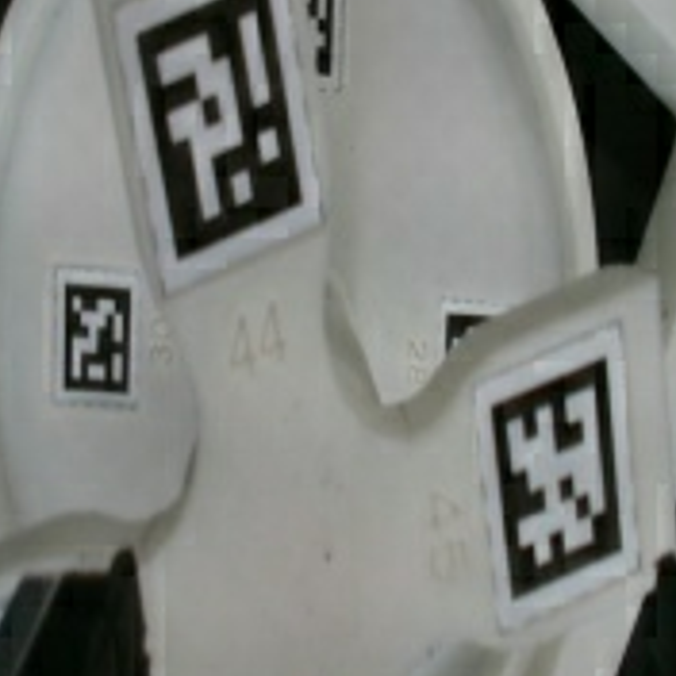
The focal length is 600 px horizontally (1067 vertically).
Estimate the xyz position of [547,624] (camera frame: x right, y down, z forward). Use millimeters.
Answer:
(36, 28, 106)

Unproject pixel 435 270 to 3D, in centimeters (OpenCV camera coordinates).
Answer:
(3.4, -1.3, 21.0)

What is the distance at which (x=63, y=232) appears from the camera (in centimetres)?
19.7

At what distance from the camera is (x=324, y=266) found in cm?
9.6

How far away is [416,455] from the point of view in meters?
0.10

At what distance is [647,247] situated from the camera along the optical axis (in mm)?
216

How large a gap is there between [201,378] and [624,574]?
2.94 inches

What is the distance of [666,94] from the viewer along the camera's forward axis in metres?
0.21

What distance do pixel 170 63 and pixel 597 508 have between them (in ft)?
0.27

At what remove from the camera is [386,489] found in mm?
100

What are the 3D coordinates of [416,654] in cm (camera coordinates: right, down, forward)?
(1.3, 3.0, 10.4)

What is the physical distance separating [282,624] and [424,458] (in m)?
0.03

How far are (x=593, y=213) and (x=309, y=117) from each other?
5.51 inches

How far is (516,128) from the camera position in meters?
0.21

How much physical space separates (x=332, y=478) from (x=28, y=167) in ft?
0.46

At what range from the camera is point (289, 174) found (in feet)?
0.31

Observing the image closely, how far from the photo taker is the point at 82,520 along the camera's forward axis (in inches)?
4.11

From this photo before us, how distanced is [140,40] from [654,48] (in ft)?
0.55

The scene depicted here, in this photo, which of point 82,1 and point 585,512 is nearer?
point 585,512

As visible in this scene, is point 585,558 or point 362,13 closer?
point 585,558
